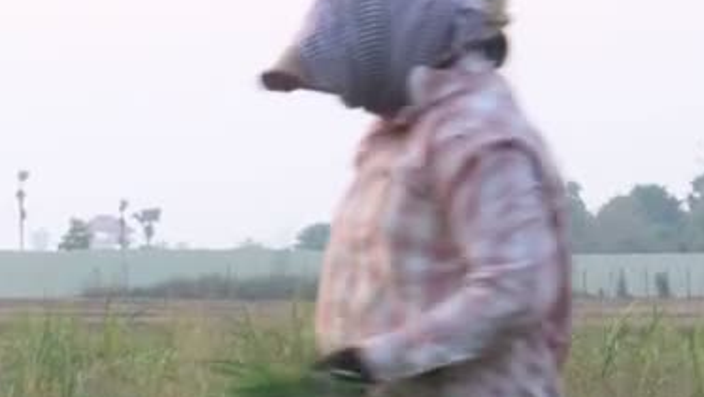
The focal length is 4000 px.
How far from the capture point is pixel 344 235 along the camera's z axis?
6.33m

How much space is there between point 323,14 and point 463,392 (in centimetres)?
63

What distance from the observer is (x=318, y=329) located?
6.37 metres

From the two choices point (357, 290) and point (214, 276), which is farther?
point (214, 276)

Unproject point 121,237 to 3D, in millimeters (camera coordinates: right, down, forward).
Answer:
(-3004, 505, 52275)

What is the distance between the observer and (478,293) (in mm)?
5928

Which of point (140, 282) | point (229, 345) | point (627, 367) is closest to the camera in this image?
point (229, 345)

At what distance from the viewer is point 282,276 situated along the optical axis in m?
16.2

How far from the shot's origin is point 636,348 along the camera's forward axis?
19.0m

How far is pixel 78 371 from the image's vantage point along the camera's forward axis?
15.4 m

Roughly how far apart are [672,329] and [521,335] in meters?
15.2

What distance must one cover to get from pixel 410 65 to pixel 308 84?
0.77 ft

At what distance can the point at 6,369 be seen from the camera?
15615 millimetres

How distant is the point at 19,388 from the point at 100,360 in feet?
8.49

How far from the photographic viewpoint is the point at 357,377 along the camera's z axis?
5.96 metres

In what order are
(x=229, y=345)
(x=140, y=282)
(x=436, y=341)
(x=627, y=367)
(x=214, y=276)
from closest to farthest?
(x=436, y=341), (x=229, y=345), (x=627, y=367), (x=214, y=276), (x=140, y=282)

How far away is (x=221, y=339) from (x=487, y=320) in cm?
835

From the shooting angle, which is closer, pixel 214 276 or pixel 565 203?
pixel 565 203

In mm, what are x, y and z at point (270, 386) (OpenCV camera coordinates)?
(-122, 282, 6004)

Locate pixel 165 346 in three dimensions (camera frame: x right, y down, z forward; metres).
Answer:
(-0.85, 0.68, 18.25)

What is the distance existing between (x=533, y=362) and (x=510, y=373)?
58 mm

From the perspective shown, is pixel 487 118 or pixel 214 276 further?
pixel 214 276

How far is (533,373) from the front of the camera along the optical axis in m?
6.22
